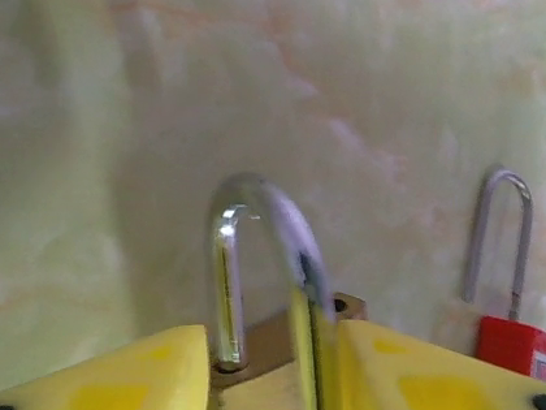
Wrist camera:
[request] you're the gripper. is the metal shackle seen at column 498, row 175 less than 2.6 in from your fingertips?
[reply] nope
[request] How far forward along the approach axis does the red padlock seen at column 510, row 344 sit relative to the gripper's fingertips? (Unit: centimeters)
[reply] 7.4 cm
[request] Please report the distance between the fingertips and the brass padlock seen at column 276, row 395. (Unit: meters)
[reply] 0.016 m
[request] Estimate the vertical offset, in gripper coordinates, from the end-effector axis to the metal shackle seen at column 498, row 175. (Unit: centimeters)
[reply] down: 2.6 cm
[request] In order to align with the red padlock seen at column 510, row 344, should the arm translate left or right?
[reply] right
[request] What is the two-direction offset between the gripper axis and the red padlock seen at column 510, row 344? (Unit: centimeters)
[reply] right: 9.3 cm / down: 7.6 cm
